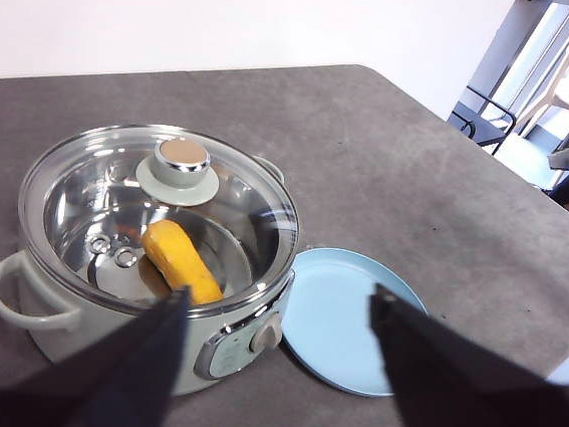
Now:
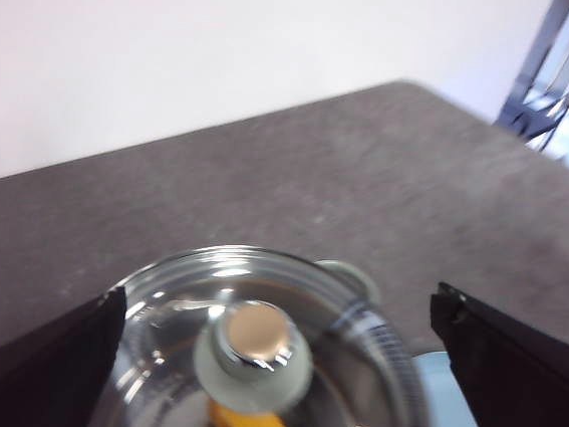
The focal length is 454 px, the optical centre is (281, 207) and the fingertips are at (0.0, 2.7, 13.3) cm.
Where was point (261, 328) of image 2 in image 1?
[186, 151]
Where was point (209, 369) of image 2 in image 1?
[146, 177]
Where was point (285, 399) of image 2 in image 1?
[195, 199]
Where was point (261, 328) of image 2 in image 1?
[186, 151]
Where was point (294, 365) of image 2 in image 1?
[204, 181]
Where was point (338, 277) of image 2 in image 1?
[257, 163]
